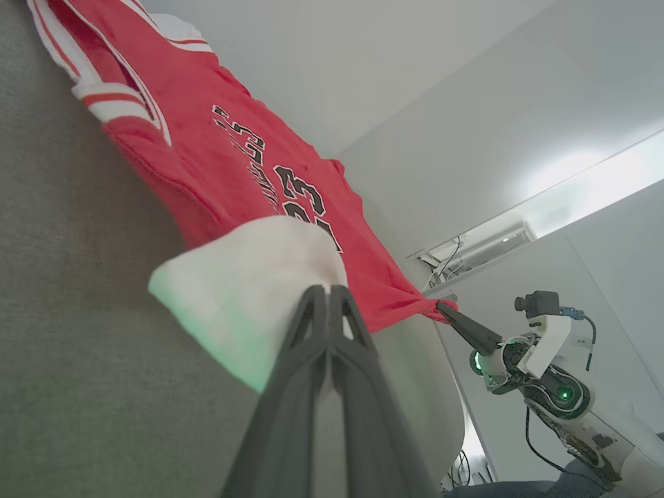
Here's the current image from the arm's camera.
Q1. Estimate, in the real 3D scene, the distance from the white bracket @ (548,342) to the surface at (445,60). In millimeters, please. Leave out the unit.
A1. 534

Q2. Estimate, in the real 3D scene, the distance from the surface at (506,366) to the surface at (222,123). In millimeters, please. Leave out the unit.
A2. 468

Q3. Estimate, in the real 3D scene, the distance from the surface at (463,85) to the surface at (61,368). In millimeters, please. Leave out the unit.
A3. 795

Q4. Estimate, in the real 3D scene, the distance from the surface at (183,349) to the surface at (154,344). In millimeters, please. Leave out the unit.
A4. 17

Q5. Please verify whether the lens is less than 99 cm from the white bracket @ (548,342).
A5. yes

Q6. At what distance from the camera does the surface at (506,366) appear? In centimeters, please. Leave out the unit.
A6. 46.7

